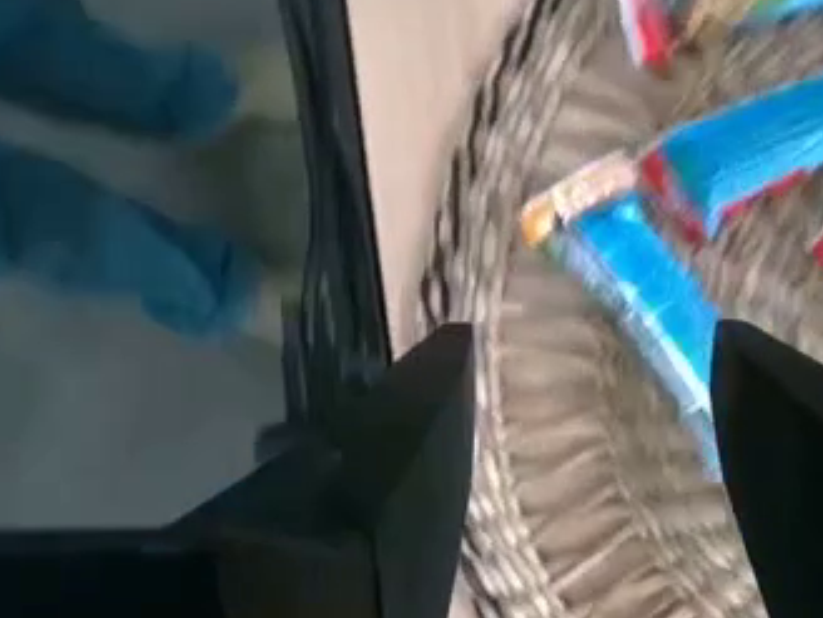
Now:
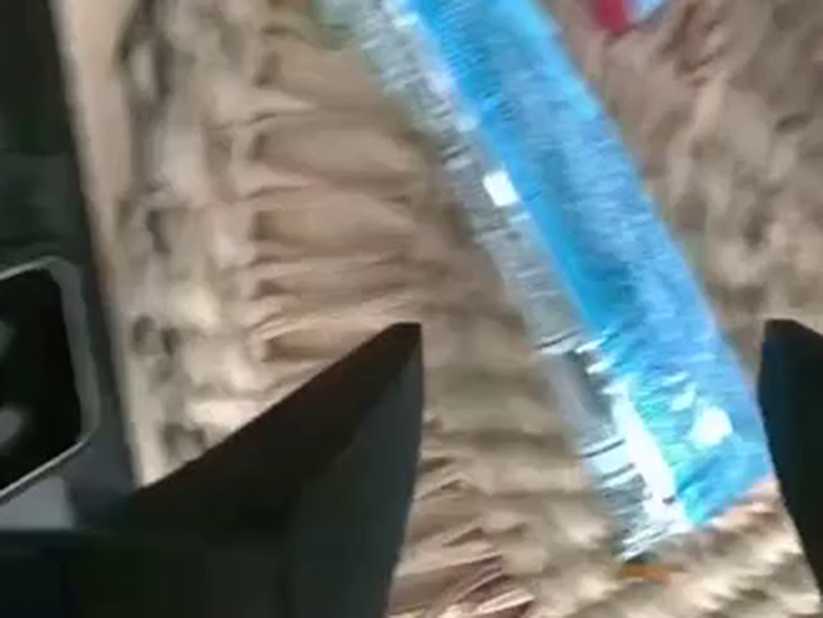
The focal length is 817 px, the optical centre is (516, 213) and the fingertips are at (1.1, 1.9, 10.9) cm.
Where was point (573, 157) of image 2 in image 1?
[687, 310]
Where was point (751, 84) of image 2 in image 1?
[772, 266]
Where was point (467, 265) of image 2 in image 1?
[628, 387]
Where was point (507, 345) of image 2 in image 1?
[658, 435]
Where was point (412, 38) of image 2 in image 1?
[597, 259]
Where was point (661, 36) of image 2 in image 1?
[721, 246]
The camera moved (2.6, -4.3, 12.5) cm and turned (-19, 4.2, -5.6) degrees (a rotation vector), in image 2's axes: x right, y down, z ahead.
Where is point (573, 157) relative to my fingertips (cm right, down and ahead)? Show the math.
Match in image 1: (687, 310)
Lens distortion: small
Corrected for the turn = (687, 310) rotated by (19, -4.2, 5.6) degrees = (630, 50)
Disparity in y = 50 - 157 = -107 px
Pixels from centre = 50 - 213 = -163 px
Depth = (focal length × move down - pixels from centre × move ahead) / disparity = (817 × (-4.3) - (-163) × 12.5) / (-107) = (-3513.1 - (-2037.5)) / (-107) = -1475.6 / (-107) = 13.8 cm
Right of the camera = (x - centre x) × depth / focal length = (573 - 516) × 13.8 / 817 = 1.0 cm
Down from the camera = (y - centre y) × depth / focal length = (157 - 213) × 13.8 / 817 = -0.9 cm
Offset = (right, down, depth) - fingertips = (1.0, -0.9, 13.8) - (1.1, 1.9, 10.9) = (-0.1, -2.8, 2.9) cm
Between the fingers? no
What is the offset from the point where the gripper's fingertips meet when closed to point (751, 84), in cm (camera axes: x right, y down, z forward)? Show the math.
Match in image 1: (772, 266)
Lens distortion: small
Corrected for the turn = (772, 266) rotated by (19, -4.2, 5.6) degrees = (721, 14)
Disparity in y = 14 - 84 = -70 px
Pixels from centre = 14 - 213 = -199 px
Depth = (focal length × move down - pixels from centre × move ahead) / disparity = (817 × (-4.3) - (-199) × 12.5) / (-70) = (-3513.1 - (-2487.5)) / (-70) = -1025.6 / (-70) = 14.7 cm
Right of the camera = (x - centre x) × depth / focal length = (751 - 516) × 14.7 / 817 = 4.2 cm
Down from the camera = (y - centre y) × depth / focal length = (84 - 213) × 14.7 / 817 = -2.3 cm
Offset = (right, down, depth) - fingertips = (4.2, -2.3, 14.7) - (1.1, 1.9, 10.9) = (3.1, -4.2, 3.8) cm
Between the fingers? no
